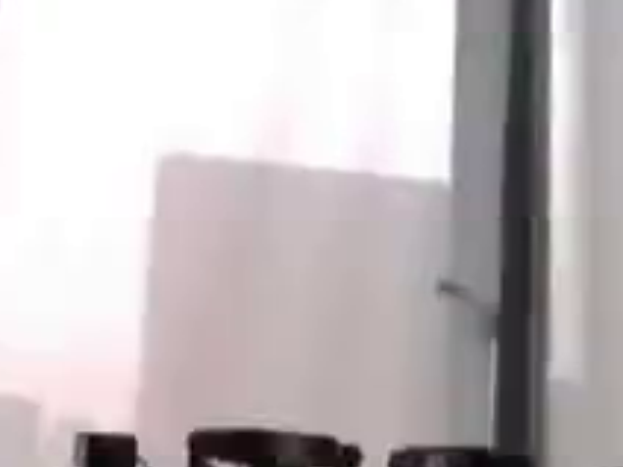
The estimated depth of the surface at (577,301) from the camera is 2.08 metres.
The estimated depth of the surface at (451,177) from the camera is 2.07 metres.
The estimated depth of the surface at (580,83) from the camera is 2.19 metres.
